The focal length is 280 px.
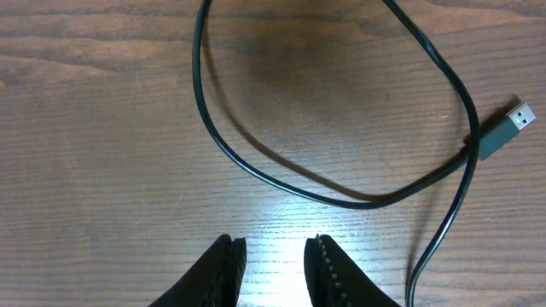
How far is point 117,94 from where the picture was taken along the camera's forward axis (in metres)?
0.18

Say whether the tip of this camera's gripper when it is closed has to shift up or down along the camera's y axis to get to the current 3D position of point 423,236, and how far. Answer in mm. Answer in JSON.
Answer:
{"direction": "down", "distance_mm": 23}

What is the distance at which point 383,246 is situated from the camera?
19.0cm

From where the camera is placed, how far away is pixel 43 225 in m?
0.20

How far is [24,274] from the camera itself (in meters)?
0.21

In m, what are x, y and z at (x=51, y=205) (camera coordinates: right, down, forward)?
(-0.163, 0.037, 0.199)

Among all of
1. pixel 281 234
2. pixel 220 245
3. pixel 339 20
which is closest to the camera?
pixel 220 245

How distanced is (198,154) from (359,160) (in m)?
0.11

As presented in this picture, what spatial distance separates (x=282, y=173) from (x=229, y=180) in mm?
37

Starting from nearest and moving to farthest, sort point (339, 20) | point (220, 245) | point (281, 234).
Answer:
point (220, 245) < point (339, 20) < point (281, 234)

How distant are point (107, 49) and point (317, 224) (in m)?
0.18

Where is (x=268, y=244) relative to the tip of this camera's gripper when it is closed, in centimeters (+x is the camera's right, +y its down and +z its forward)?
(-0.4, 3.0, 9.9)

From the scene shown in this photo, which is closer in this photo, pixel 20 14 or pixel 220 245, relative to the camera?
pixel 220 245

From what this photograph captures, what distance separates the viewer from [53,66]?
0.607ft

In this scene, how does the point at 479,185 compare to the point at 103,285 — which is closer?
the point at 479,185

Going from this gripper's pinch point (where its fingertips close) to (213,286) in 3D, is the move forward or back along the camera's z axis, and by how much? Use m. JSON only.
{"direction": "back", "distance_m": 0.026}

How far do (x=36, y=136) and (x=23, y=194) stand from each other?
4.6 cm

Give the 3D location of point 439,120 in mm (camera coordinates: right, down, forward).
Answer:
(106, -21, 176)

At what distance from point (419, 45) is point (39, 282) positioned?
31.8 centimetres

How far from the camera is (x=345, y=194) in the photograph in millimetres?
186

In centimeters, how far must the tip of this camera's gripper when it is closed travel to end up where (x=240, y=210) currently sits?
10.0

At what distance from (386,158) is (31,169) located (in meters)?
0.25

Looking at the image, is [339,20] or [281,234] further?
[281,234]

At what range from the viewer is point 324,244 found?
3.34 inches

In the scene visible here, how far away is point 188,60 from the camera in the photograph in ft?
0.59

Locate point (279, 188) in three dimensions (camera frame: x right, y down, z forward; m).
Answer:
(0.003, 0.024, 0.188)

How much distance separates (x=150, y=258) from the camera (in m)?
0.20
